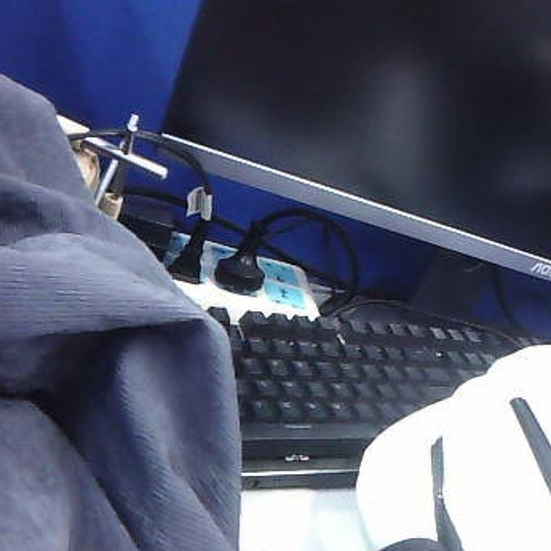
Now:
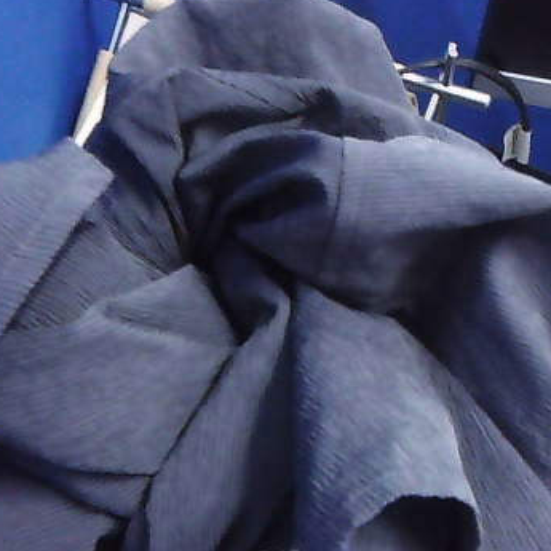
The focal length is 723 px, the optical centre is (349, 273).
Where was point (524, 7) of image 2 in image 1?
[209, 88]
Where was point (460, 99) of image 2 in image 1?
[139, 168]
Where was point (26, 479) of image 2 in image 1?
out of view
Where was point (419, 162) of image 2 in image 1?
[53, 275]
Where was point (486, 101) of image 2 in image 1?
[163, 173]
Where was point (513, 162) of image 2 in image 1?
[196, 218]
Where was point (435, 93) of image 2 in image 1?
[115, 158]
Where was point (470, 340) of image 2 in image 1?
[99, 427]
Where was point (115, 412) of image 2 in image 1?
out of view
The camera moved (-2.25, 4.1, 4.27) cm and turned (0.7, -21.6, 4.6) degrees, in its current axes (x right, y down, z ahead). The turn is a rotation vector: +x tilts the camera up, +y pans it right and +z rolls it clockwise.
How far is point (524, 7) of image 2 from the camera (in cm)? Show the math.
Match in image 1: (209, 88)
Lens distortion: small
With the camera's turn undone = (209, 88) rotated by (-0.7, 21.6, -4.6) degrees = (470, 99)
Parallax in y = 99 - 7 = 92 px
Pixels from centre = 99 - 273 = -174 px
Depth = (focal length * move down - pixels from centre * move ahead) / parallax = (723 * 4.1 - (-174) * 4.27) / 92 = (2964.3 - (-742.98)) / 92 = 3707.28 / 92 = 40.3 cm
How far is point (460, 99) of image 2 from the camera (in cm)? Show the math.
Match in image 1: (139, 168)
Lens distortion: small
With the camera's turn undone = (139, 168) rotated by (-0.7, 21.6, -4.6) degrees = (410, 187)
Parallax in y = 187 - 99 = 88 px
Pixels from centre = 187 - 273 = -86 px
Depth = (focal length * move down - pixels from centre * move ahead) / parallax = (723 * 4.1 - (-86) * 4.27) / 88 = (2964.3 - (-367.22)) / 88 = 3331.52 / 88 = 37.9 cm
